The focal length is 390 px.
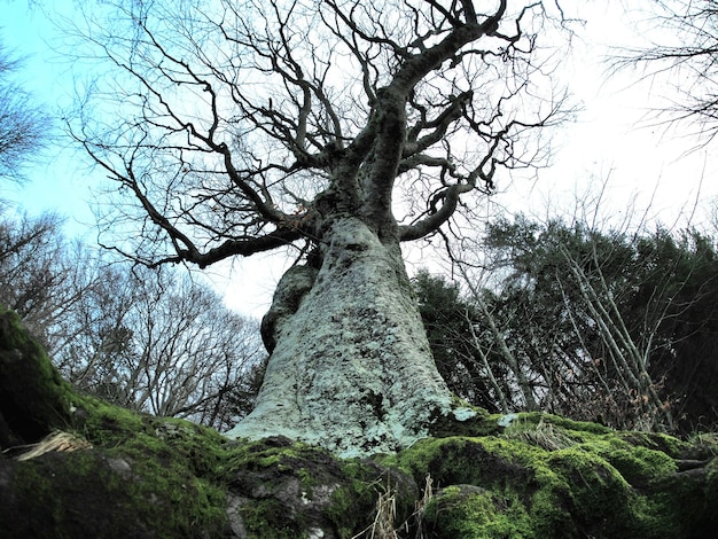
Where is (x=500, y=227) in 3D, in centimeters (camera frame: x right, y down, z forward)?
(453, -134, 1260)

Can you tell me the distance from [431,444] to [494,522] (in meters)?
0.69

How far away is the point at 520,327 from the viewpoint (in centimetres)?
1120

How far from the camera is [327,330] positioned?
3723 mm

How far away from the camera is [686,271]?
35.5ft

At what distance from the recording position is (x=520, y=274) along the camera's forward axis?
11414 millimetres

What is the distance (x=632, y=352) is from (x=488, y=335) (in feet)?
14.8

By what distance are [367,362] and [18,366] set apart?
2447mm

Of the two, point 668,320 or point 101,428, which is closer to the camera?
point 101,428

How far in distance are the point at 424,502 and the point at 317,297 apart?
277 centimetres

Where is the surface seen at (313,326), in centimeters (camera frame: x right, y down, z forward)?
(-45, 56, 391)

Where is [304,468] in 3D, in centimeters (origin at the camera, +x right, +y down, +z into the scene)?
(-24, 87, 172)

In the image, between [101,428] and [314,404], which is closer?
[101,428]

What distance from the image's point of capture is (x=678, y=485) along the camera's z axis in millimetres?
1641

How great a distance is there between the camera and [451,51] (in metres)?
4.95

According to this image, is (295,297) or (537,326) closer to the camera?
(295,297)

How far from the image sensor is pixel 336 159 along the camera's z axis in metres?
5.85

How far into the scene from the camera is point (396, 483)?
1.79 meters

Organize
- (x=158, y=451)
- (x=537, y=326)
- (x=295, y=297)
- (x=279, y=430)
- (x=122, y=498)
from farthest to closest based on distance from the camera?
(x=537, y=326) > (x=295, y=297) > (x=279, y=430) > (x=158, y=451) > (x=122, y=498)

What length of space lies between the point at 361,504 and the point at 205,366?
12.8 m

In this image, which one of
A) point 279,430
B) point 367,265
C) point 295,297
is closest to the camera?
point 279,430

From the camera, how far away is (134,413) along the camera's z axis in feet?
6.20

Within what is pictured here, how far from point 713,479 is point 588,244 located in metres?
9.38
